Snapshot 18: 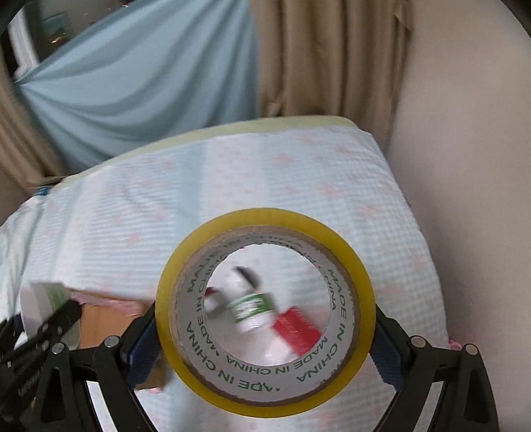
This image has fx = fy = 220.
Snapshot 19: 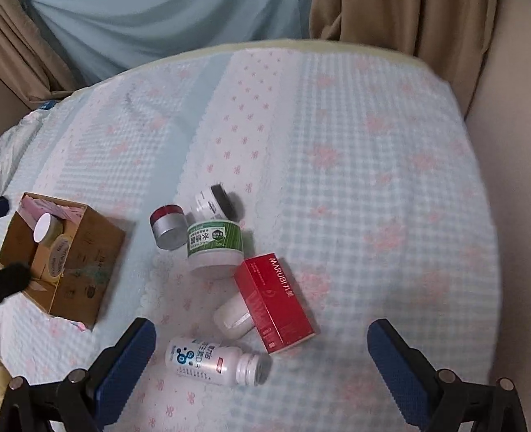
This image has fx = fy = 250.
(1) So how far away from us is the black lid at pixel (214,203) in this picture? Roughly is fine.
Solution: 334 millimetres
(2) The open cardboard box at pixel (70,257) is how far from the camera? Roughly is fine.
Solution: 277 millimetres
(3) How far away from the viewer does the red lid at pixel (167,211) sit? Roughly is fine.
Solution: 348 millimetres
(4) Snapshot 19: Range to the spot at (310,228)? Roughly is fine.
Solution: 343 millimetres
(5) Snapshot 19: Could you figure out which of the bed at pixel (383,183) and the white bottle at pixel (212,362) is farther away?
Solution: The bed
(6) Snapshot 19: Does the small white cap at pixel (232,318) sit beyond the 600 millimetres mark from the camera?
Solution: No
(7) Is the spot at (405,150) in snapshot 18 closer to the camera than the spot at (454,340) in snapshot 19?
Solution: No
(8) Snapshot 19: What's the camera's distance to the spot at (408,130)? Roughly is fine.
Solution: 390 millimetres
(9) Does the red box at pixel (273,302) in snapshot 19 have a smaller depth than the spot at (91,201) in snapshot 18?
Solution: Yes
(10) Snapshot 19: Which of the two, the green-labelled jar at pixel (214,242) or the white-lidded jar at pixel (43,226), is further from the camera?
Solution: The white-lidded jar
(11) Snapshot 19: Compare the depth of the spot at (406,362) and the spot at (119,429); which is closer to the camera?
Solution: The spot at (406,362)
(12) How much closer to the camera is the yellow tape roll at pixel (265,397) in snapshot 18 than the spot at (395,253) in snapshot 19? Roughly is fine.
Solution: 230 millimetres
